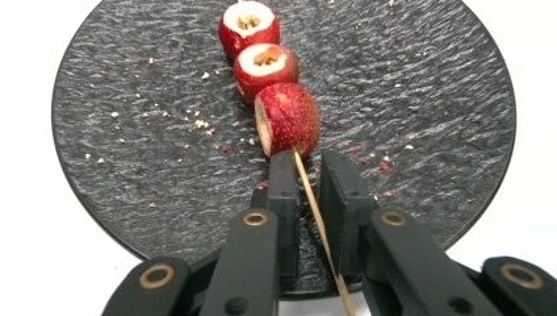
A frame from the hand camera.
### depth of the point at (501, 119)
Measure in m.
That's 0.121 m.

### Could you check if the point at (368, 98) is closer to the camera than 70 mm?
No.

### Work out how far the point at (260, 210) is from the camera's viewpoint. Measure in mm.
The depth is 70 mm.

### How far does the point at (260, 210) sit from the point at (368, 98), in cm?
9.6 cm

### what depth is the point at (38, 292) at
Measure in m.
Depth: 0.109 m.

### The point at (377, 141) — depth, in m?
About 0.128 m.

